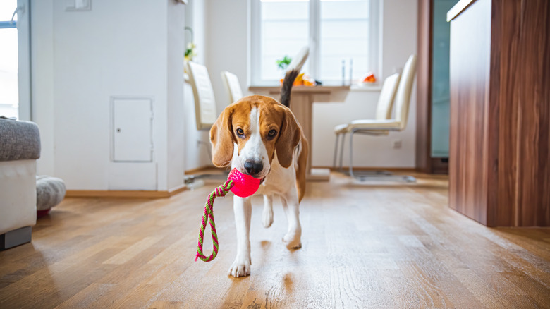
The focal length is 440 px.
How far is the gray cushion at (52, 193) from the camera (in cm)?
222.7
